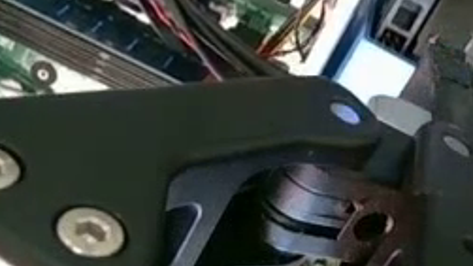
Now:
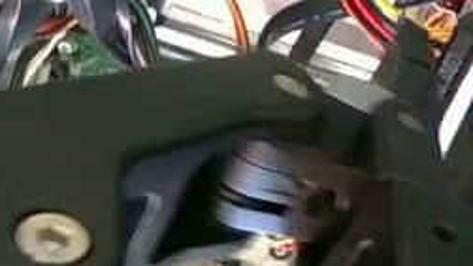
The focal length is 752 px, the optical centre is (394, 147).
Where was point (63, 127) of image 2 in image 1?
on the gripper
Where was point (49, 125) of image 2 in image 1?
on the gripper
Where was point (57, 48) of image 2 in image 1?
out of view
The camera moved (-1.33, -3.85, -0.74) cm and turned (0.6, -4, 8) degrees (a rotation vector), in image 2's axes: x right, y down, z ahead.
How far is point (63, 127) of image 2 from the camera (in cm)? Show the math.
In image 1: it moves with the camera, so can't triangulate
Estimated depth ≈ 8.2 cm
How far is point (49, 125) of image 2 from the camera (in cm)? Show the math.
In image 1: it moves with the camera, so can't triangulate
Estimated depth ≈ 8.1 cm
